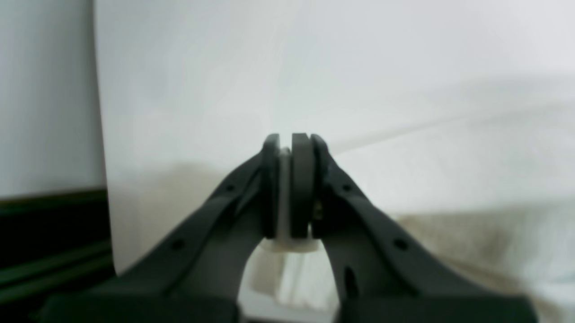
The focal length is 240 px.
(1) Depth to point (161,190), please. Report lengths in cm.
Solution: 26.2 cm or so.
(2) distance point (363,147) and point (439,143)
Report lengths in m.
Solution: It's about 0.049 m.
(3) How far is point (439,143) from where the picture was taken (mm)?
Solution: Its depth is about 164 mm.
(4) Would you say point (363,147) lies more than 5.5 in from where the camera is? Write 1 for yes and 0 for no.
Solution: 1
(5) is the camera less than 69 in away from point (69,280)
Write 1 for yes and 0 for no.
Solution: 1
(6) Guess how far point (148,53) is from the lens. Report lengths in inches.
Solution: Roughly 10.4 in.
